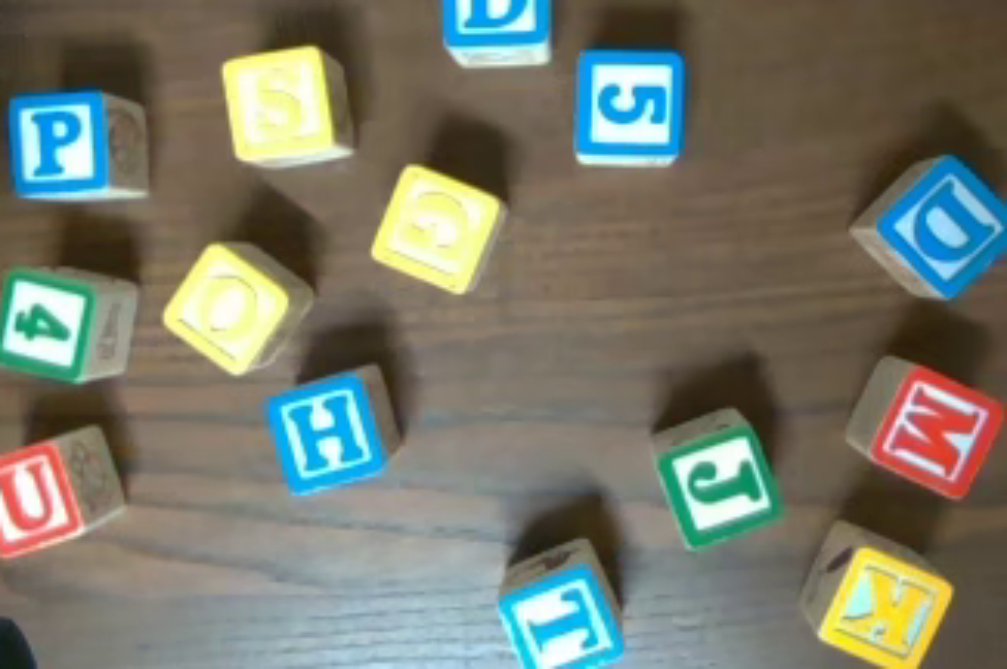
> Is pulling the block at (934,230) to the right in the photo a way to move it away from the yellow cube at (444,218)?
yes
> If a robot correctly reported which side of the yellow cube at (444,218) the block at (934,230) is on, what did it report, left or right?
right
